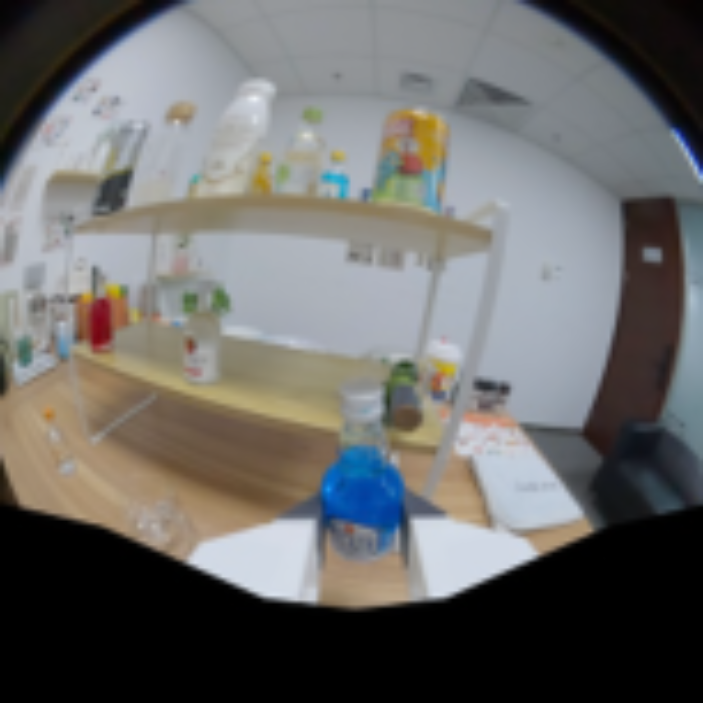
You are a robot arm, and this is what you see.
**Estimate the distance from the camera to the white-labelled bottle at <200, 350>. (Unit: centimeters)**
Estimated at 23.1 centimetres.

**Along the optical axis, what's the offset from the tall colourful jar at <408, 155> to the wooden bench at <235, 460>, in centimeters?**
About 21.0 centimetres.

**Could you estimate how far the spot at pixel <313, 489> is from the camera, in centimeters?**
Looks like 35.0 centimetres.

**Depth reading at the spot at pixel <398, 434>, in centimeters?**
22.5 centimetres.

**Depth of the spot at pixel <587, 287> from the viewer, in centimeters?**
Maybe 180.7 centimetres.

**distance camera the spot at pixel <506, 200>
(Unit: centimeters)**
Estimated at 172.0 centimetres.

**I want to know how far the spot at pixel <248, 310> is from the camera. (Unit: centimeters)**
Roughly 210.0 centimetres from the viewpoint.

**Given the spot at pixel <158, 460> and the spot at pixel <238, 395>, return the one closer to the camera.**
The spot at pixel <238, 395> is closer to the camera.

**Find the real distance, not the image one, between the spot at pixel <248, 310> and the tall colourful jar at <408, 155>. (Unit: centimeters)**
~211.7 centimetres

